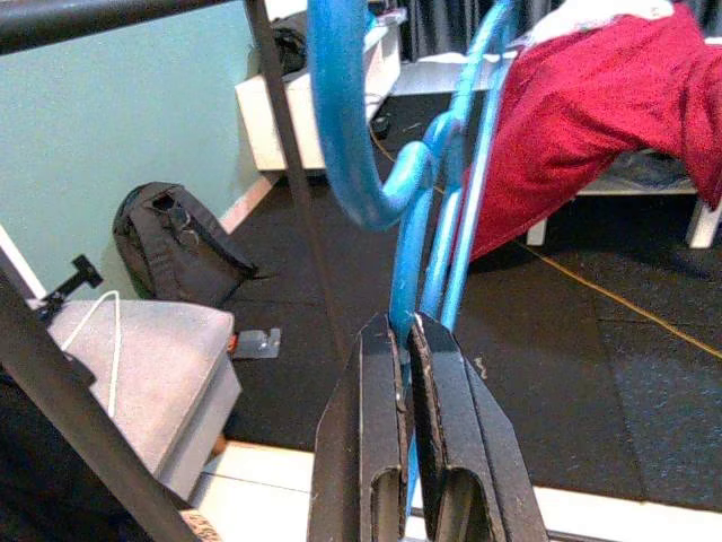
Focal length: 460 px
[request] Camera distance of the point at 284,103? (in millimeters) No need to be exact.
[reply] ~440 mm
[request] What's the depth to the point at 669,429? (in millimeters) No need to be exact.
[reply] ~878 mm
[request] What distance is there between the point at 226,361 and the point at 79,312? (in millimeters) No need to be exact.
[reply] ~292 mm
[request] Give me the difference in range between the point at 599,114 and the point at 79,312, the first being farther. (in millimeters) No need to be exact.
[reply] ~198 mm
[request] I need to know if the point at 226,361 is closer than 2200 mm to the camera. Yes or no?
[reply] Yes
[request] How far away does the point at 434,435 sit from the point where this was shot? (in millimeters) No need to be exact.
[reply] ~71 mm
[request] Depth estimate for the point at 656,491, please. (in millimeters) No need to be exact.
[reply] ~791 mm
